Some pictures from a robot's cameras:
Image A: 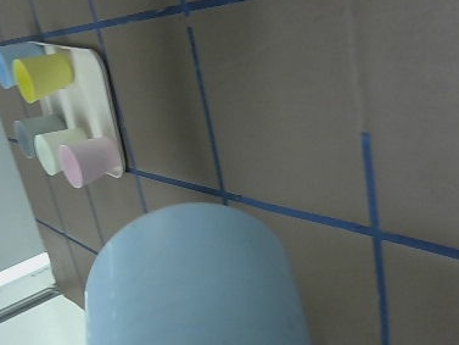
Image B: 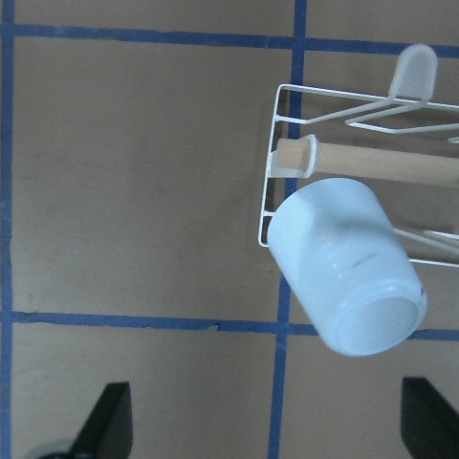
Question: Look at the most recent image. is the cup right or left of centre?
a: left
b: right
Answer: b

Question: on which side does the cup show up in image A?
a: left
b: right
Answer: a

